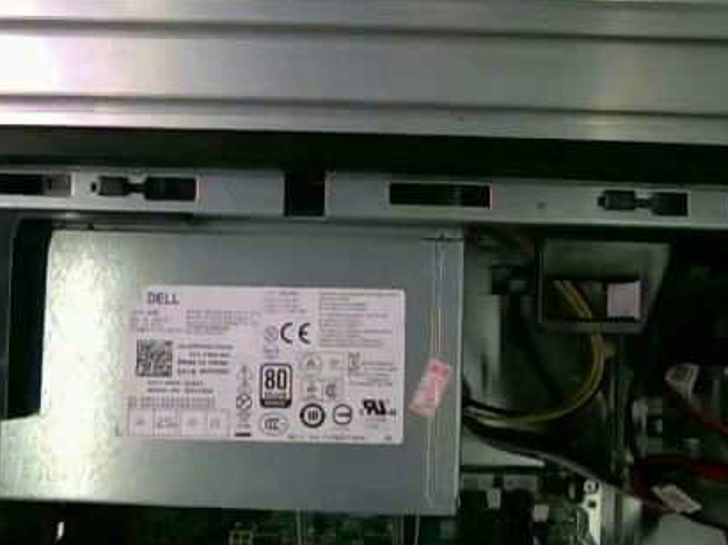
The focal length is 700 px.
depth reading for the surface at (x=601, y=157) (cm) ... 19
range the surface at (x=320, y=25) to the surface at (x=311, y=528) (cm) ... 25
distance the surface at (x=224, y=93) to the surface at (x=343, y=279) (cm) ... 21
the surface at (x=343, y=279) range from camera (cm) ... 20
the surface at (x=224, y=93) distance from lens (cm) ... 37
